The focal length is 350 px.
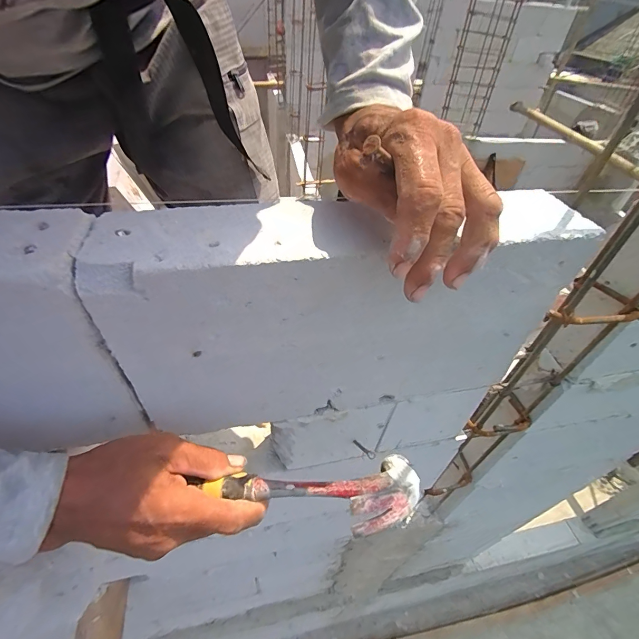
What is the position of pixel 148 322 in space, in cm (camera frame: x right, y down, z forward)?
(-11.2, 0.2, 23.1)

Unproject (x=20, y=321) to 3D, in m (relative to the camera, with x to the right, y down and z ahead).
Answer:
(-0.178, 0.001, 0.211)

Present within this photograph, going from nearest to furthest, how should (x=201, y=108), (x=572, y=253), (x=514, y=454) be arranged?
(x=572, y=253), (x=201, y=108), (x=514, y=454)

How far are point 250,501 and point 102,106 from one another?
1.450 feet

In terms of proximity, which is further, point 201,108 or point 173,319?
point 201,108

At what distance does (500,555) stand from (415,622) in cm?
87.5

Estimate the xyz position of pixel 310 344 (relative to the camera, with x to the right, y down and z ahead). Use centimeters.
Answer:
(-0.7, 2.0, 28.3)

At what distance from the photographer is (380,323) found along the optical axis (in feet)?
0.928

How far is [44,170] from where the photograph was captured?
40.0 centimetres

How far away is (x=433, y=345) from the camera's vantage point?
32.3 cm

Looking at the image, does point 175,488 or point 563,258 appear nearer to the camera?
point 175,488

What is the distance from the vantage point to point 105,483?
0.230 m

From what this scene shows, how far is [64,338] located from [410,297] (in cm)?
22.1

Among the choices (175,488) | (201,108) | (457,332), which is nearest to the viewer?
(175,488)

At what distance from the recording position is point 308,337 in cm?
27.7

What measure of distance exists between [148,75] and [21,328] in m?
0.327

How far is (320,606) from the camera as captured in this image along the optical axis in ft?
4.163

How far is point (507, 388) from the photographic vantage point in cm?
40.7

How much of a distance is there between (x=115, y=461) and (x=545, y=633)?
2.683 meters

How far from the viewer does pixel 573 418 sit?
507mm

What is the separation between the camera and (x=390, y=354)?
319 millimetres

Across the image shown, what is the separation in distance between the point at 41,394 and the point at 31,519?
0.082 meters

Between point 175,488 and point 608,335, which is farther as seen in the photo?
point 608,335
